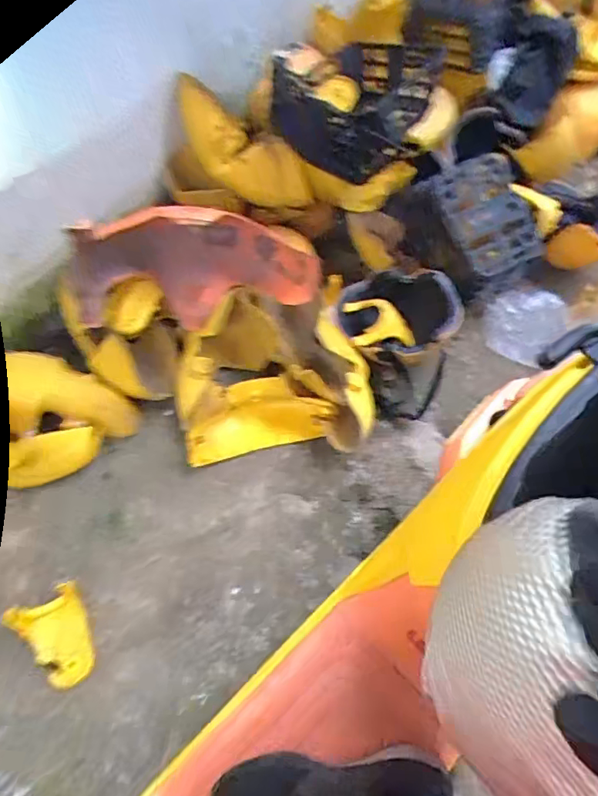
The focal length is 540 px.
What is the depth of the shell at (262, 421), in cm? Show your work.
Edges: (184, 433), (321, 400)
Actual span ≈ 29.9 cm
Apparent span = √((321 - 184)² + (433 - 400)²) = 141 px
Distance = focal length · actual span / apparent span = 540 · 29.9 / 141 = 114.5 cm
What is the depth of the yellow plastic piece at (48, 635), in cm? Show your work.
Edges: (24, 606), (65, 689)
Actual span ≈ 16.1 cm
Apparent span = √((65 - 24)² + (689 - 606)²) = 93 px
Distance = focal length · actual span / apparent span = 540 · 16.1 / 93 = 93.5 cm
